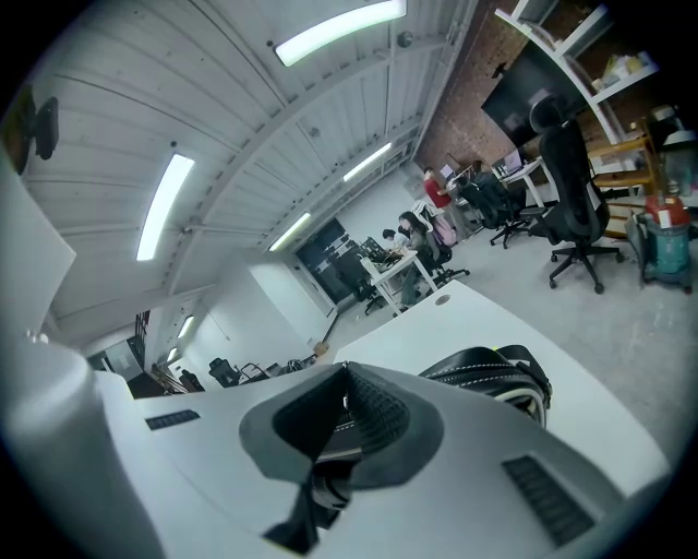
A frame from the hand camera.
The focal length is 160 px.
How far from the camera would you say pixel 471,212 is? Give it in meters. Round it. Reply in plain English. Answer: Seen from the camera, pixel 471,212 lies at a depth of 2.8 meters.
how far away is pixel 421,144 from the camera in this shot
Give it in meters. Round it. Reply in plain English. Answer: In camera coordinates, pixel 421,144 has a depth of 3.1 meters.
If I'm looking through this camera, how far away is pixel 343,253? Give it in meters. Round it. Reply in plain English. Answer: Along the camera's viewing axis, pixel 343,253 is 4.5 meters out.
How far from the camera would you say pixel 319,170 is? Give it in meters. Round it. Reply in plain English. Answer: From the viewpoint of this photo, pixel 319,170 is 2.7 meters away.
If I drew a straight line from pixel 319,170 to pixel 331,320, how long would it be? Give it in meters. Round it. Reply in plain English. Answer: Between pixel 319,170 and pixel 331,320, the distance is 3.6 meters.
